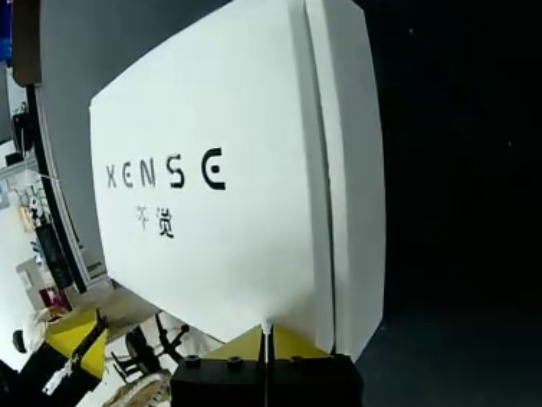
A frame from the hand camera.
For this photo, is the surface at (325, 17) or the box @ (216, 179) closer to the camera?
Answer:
the surface at (325, 17)
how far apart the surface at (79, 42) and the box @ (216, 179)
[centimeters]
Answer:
35.7 cm
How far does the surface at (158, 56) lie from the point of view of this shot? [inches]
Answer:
4.3 in
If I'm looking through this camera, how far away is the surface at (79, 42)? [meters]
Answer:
0.291 m
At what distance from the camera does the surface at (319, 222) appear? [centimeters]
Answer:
8.4 cm
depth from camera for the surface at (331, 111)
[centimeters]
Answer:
7.7 cm
